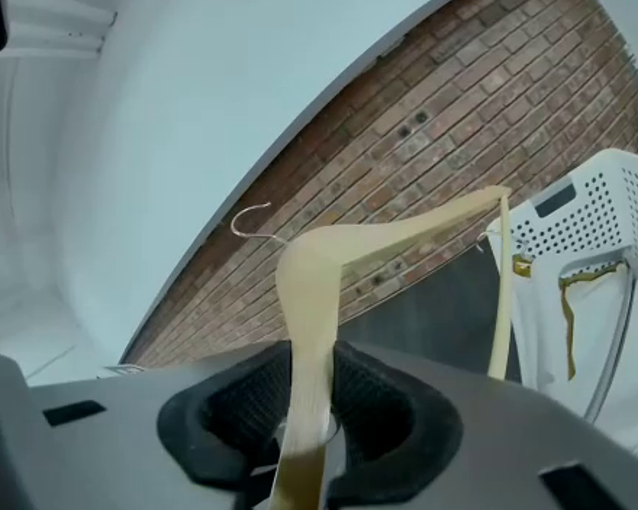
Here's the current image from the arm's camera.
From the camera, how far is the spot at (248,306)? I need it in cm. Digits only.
106.2
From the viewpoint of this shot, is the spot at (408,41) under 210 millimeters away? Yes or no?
No.
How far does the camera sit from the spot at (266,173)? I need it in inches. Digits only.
30.6
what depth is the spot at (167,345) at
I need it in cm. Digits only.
154.8
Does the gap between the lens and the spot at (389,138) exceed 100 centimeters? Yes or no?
No.
